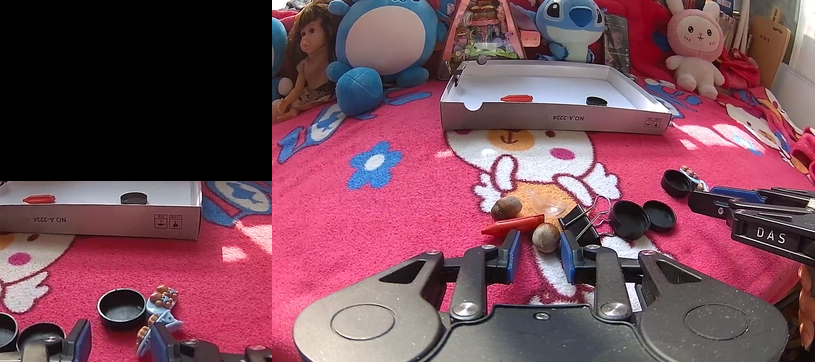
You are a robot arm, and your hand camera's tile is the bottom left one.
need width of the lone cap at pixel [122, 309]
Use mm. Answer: 33
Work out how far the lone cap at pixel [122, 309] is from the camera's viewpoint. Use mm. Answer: 209
